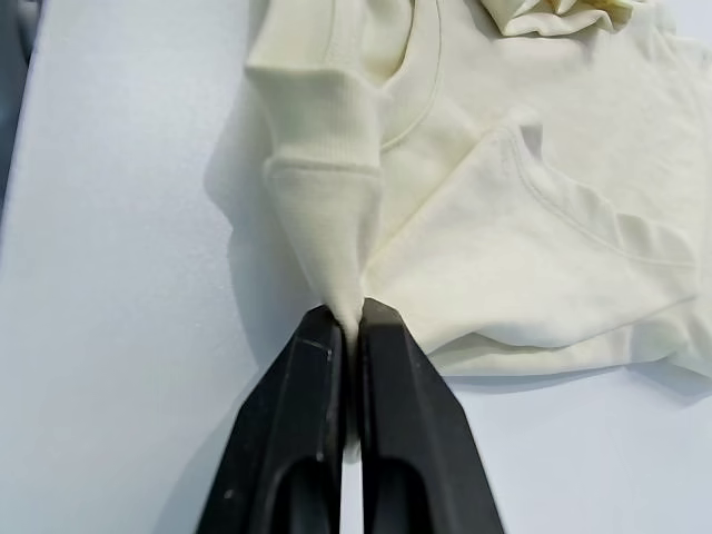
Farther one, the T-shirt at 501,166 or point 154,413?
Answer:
the T-shirt at 501,166
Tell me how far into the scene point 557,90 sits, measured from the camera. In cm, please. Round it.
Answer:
18 centimetres
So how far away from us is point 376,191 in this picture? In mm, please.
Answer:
93 millimetres
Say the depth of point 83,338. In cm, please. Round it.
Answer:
8 centimetres
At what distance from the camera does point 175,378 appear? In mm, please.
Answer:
88 millimetres
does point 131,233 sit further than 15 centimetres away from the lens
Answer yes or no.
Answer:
no
